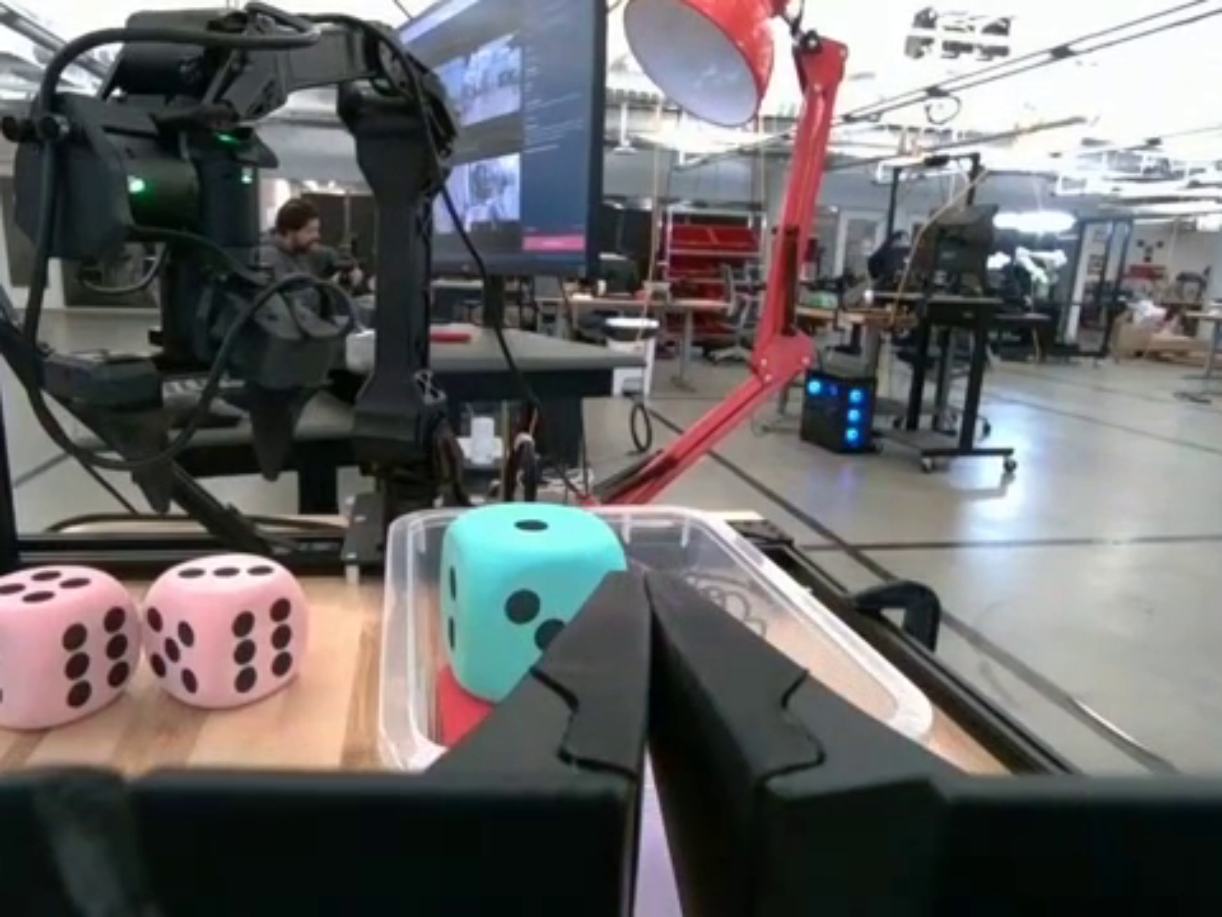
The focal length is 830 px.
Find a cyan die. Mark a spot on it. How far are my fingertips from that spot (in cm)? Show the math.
Where the fingertips would meet: pixel (645, 603), depth ≈ 10.9 cm
Cyan die: pixel (530, 551), depth ≈ 38.4 cm
Ahead = object depth - fingertip depth = 38.4 - 10.9 = 27.5 cm
Right of the fingertips ≈ -2.6 cm
Down from the fingertips ≈ 2.3 cm
Distance = sqrt(ahead^2 + right^2 + down^2) = sqrt(27.5^2 + (-2.6)^2 + 2.3^2) = 27.7 cm
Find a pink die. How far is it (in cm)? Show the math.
Location: (44, 625)
Opposite edges: (37, 568), (53, 723)
Size in the image = sqrt((53 - 37)^2 + (723 - 568)^2) = 156 px
Real size ≈ 9.7 cm
Distance = focal length * real size / size in the image = 830 * 9.7 / 156 = 51.6 cm
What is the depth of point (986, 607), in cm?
283.0
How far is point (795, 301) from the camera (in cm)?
68.4
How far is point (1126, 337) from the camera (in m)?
6.184
